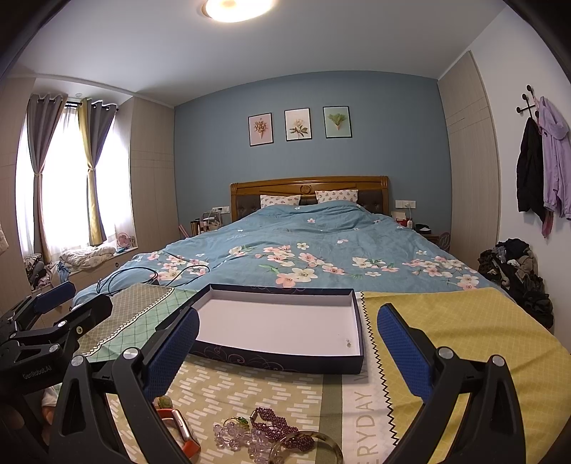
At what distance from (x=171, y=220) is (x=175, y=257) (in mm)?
1950

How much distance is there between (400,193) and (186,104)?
122.55 inches

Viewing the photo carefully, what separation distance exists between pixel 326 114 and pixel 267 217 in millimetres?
1380

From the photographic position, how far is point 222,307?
408 millimetres

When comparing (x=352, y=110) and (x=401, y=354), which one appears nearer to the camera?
(x=401, y=354)

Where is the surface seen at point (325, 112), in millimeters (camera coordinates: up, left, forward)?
(1531, -443, 2139)

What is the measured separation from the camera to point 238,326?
345 millimetres

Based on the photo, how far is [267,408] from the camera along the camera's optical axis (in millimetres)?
184

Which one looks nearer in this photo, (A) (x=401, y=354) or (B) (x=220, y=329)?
(A) (x=401, y=354)

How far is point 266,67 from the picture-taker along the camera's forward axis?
1880mm

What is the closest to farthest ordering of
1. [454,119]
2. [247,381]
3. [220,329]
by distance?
[247,381] < [220,329] < [454,119]

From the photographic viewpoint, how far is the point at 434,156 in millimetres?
1961

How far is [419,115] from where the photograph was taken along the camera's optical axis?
6.142ft

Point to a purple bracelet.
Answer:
(273, 424)

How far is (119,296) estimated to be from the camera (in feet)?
1.421

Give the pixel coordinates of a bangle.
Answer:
(310, 446)

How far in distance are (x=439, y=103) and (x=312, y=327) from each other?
9.761 feet

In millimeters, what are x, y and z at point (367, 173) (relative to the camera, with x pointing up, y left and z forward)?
(817, -895, 2215)

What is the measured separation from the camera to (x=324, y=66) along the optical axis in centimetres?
187.5
